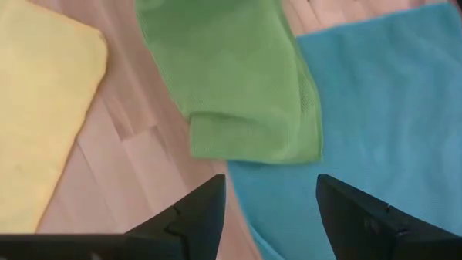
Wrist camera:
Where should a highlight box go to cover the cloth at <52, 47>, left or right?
left
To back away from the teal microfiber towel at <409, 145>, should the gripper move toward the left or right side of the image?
left
